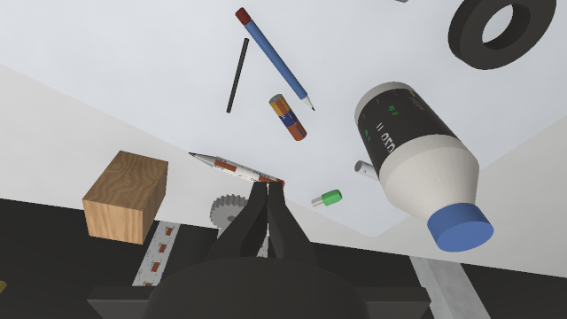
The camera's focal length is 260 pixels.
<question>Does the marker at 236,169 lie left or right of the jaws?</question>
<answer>Left, judging by the image.</answer>
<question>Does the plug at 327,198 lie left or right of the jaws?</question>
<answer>Right, judging by the image.</answer>
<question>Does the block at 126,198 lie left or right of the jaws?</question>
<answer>Left, judging by the image.</answer>
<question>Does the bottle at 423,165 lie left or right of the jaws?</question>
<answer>Right, judging by the image.</answer>
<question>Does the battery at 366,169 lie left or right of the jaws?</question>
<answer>Right, judging by the image.</answer>
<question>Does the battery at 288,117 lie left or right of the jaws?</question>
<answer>Right, judging by the image.</answer>
